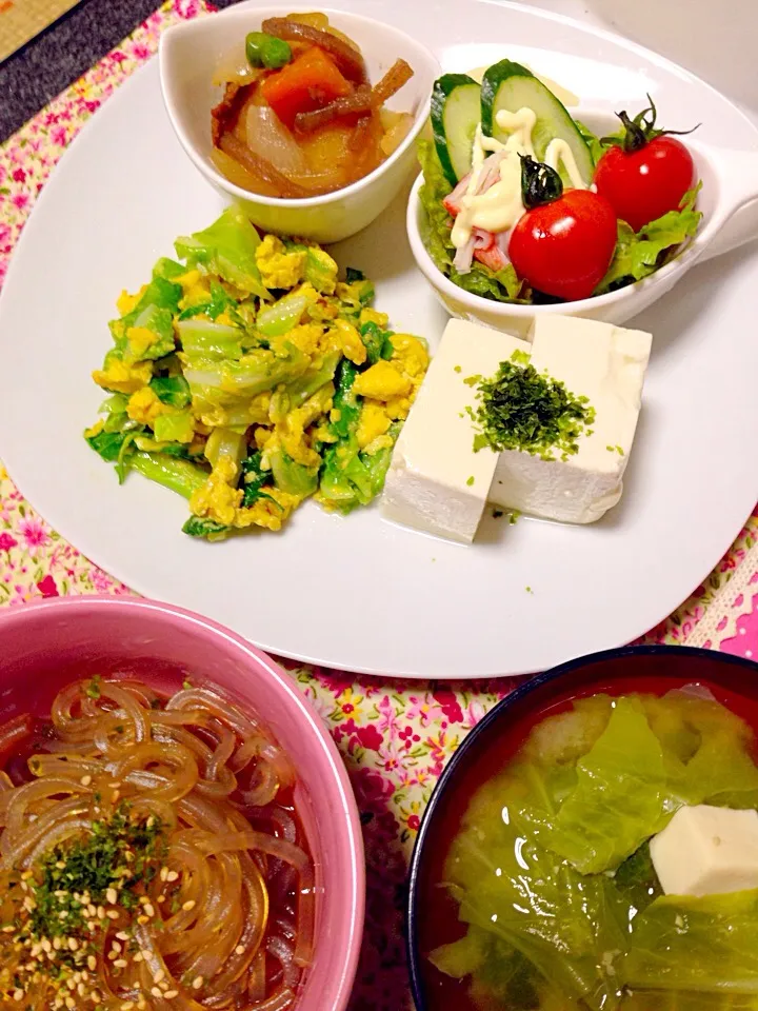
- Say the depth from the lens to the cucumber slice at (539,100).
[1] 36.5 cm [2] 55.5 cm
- 1
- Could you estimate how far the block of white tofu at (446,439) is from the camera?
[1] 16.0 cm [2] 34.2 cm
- 2
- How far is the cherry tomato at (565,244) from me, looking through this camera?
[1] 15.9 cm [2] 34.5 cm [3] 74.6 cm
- 2
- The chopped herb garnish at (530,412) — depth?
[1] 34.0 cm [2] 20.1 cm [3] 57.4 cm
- 1
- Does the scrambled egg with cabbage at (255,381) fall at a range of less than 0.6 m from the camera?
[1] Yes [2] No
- 1
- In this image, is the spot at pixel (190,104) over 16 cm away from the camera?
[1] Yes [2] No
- 1
